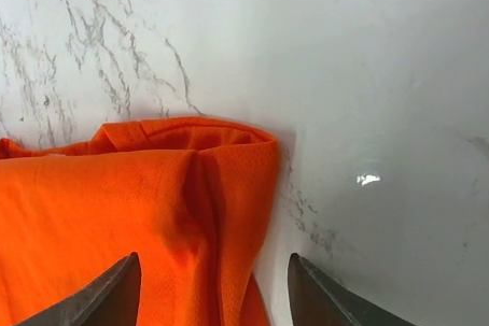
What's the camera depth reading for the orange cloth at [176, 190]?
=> 14.9 centimeters
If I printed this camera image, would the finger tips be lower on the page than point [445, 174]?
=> Yes
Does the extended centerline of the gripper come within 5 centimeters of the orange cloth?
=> Yes
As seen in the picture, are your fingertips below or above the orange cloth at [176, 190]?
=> Below
